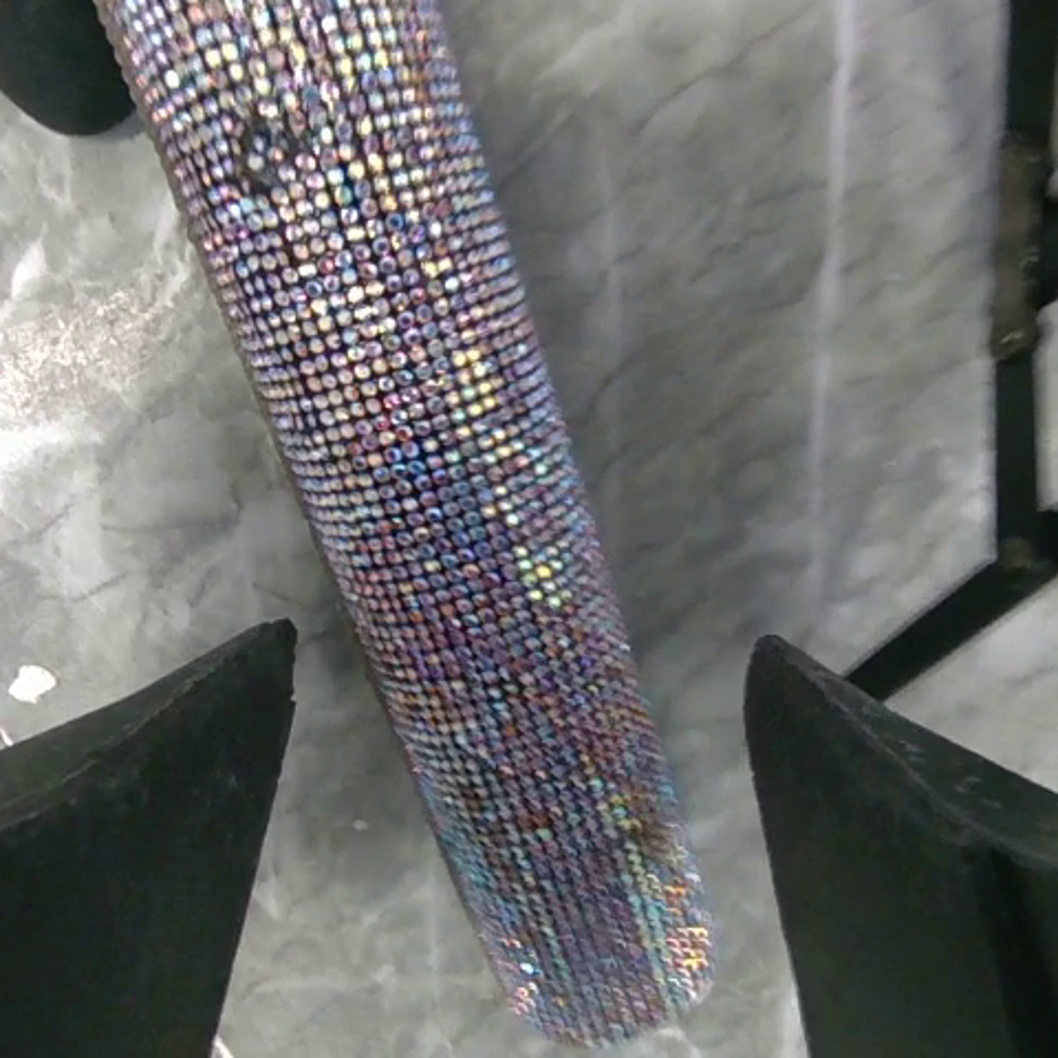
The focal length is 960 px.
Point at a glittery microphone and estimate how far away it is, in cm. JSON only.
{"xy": [296, 93], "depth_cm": 10.6}
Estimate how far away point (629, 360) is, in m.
0.17
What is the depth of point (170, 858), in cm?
10.2
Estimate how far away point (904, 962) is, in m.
0.08
